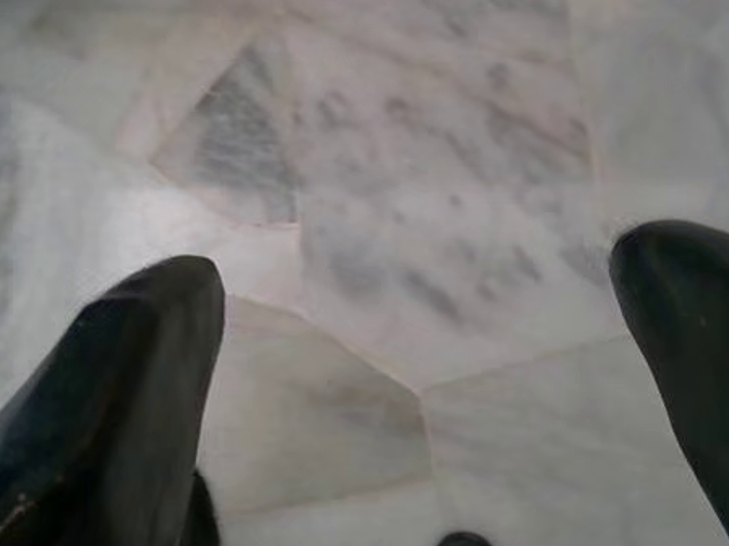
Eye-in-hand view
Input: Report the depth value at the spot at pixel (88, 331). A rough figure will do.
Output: 7 cm.
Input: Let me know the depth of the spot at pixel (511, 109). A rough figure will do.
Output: 70 cm.
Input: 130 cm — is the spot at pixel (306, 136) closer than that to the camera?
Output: Yes.
